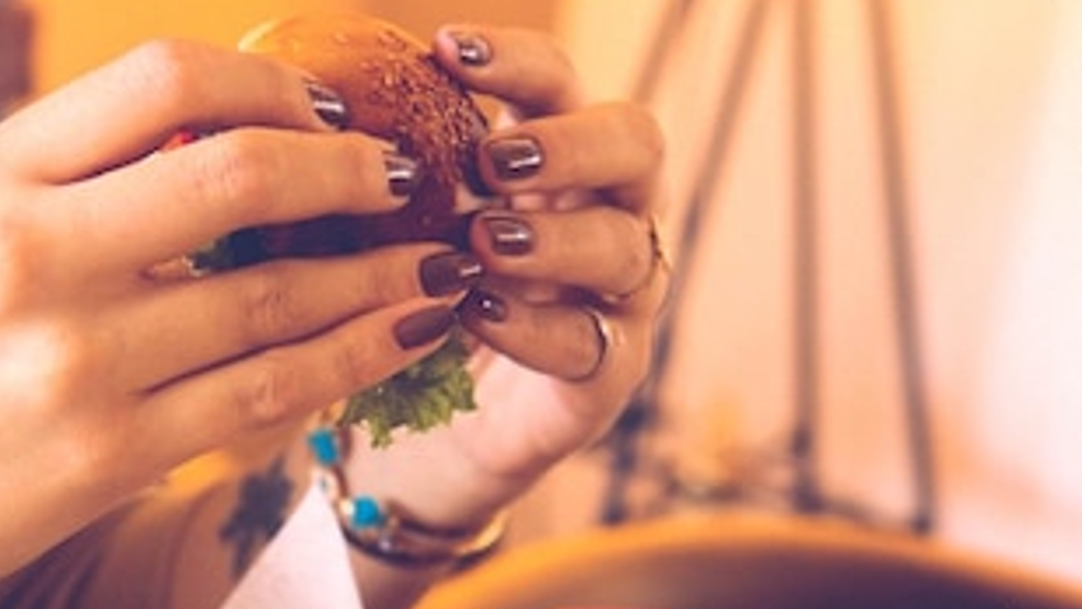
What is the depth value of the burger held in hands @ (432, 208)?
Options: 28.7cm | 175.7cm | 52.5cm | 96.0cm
96.0cm
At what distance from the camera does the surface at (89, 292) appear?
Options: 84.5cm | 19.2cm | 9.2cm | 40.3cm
84.5cm
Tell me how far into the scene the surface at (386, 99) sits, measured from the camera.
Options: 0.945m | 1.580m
0.945m
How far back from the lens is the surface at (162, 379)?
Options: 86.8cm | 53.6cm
86.8cm
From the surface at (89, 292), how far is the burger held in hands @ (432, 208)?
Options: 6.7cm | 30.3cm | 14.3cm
14.3cm
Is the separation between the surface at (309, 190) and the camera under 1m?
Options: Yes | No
Yes
